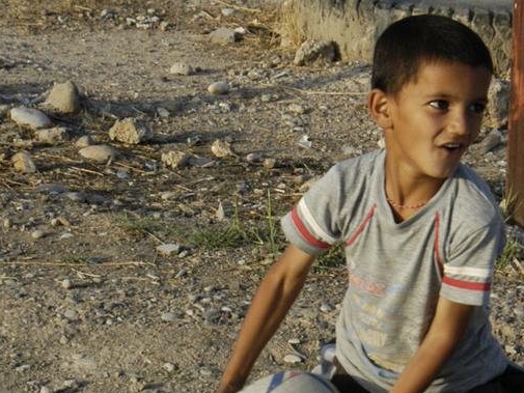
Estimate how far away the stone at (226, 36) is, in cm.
984.4
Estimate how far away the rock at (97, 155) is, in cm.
712.1
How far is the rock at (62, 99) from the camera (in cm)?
779.3
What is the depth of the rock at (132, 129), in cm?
737.9
